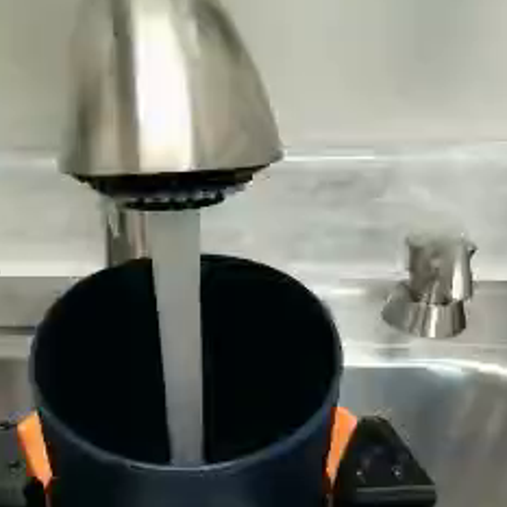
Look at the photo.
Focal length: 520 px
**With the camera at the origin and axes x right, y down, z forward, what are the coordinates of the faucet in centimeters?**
(16.1, -0.4, 34.1)

